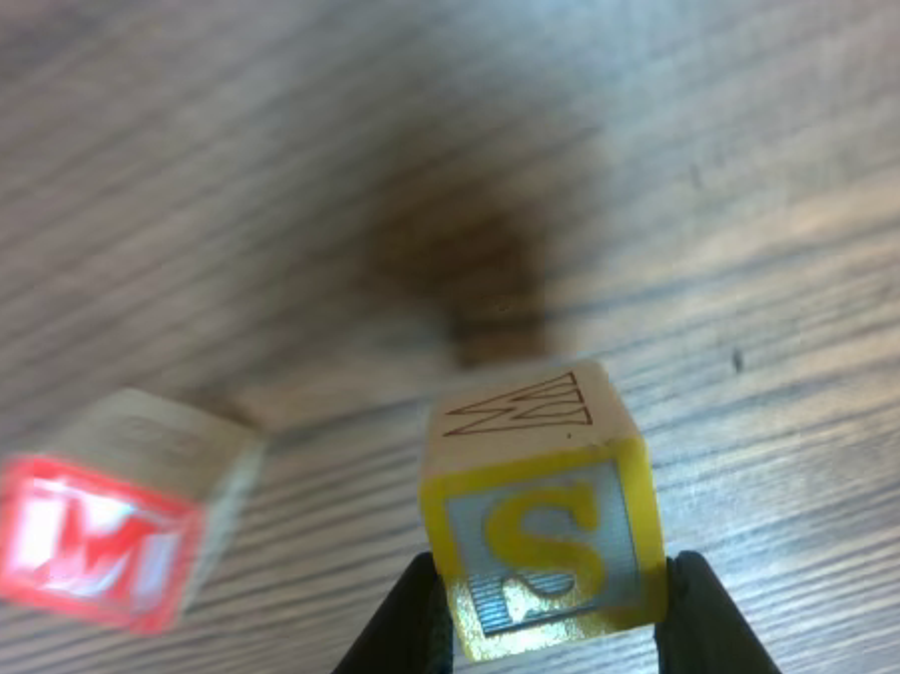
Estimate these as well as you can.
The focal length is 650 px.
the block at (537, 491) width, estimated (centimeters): 2.9
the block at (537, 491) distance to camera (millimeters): 81
